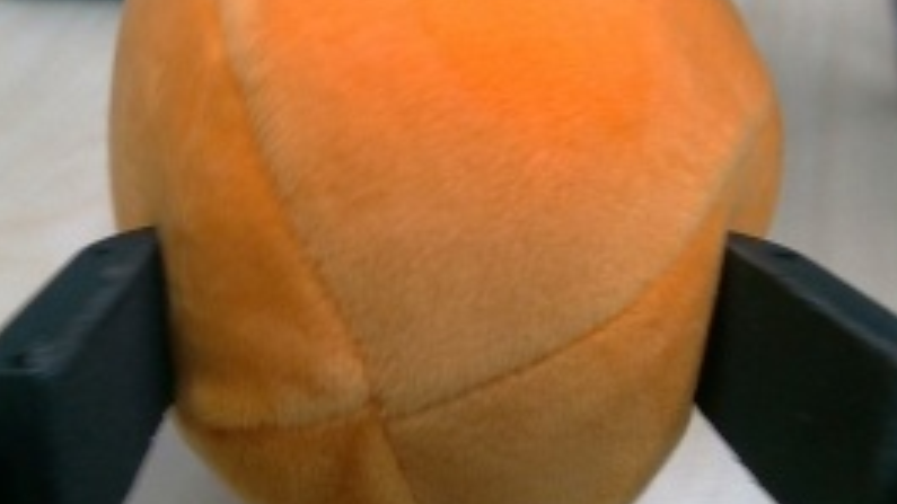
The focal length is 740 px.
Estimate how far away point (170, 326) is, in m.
0.086
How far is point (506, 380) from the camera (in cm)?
6.9
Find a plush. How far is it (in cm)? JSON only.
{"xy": [448, 113], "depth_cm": 7.0}
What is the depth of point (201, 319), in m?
0.080
